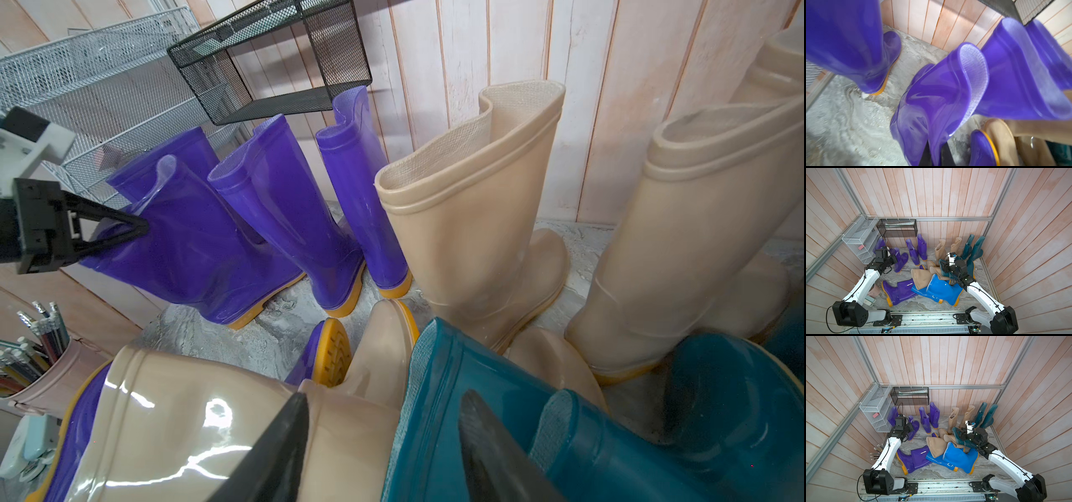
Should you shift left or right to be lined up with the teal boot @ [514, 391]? Right.
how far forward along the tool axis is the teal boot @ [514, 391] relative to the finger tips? Roughly 2.2 in.
